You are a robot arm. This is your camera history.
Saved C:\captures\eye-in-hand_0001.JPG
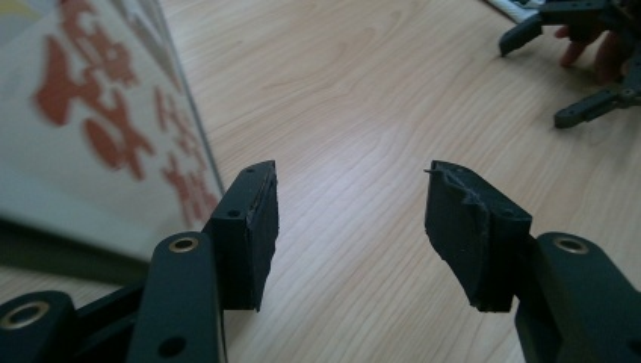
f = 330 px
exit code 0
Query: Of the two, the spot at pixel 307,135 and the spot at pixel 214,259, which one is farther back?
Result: the spot at pixel 307,135
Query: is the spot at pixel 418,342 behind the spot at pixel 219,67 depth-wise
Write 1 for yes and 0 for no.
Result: 0
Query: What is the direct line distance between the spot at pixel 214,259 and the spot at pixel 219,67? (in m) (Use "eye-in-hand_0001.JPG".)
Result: 0.237m
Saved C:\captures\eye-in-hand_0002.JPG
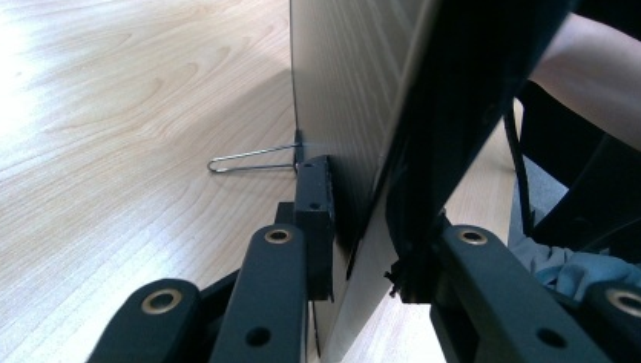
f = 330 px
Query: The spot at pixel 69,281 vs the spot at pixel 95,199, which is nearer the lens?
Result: the spot at pixel 69,281
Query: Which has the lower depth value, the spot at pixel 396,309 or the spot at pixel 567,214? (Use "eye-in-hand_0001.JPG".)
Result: the spot at pixel 396,309
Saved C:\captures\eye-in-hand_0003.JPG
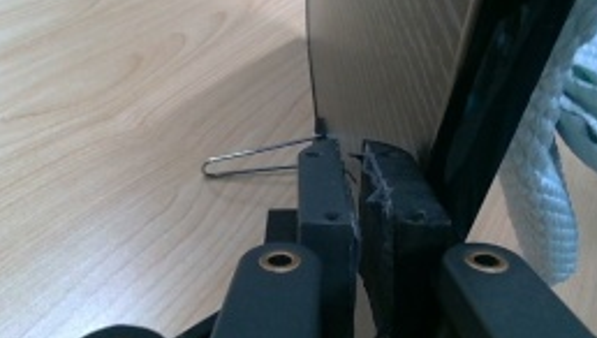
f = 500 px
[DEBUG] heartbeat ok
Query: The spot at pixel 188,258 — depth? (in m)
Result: 0.251m
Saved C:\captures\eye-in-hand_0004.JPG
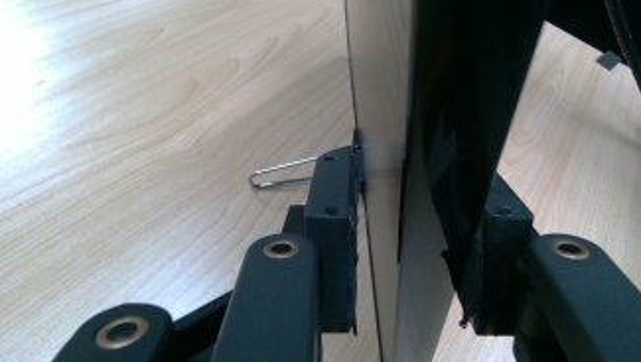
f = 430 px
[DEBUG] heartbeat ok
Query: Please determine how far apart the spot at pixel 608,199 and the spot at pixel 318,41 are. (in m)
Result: 0.285m
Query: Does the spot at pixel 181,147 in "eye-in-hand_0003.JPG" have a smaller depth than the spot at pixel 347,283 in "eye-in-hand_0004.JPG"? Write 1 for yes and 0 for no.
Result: 0
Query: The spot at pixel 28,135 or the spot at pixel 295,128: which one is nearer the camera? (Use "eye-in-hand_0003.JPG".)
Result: the spot at pixel 28,135
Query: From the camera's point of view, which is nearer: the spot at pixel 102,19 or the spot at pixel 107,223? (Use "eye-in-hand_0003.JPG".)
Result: the spot at pixel 107,223
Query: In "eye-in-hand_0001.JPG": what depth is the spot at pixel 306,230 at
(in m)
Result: 0.204m
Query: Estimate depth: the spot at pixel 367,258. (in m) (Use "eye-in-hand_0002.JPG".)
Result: 0.080m
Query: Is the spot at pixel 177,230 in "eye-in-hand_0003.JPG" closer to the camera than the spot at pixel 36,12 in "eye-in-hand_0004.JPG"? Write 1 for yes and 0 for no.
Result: 1
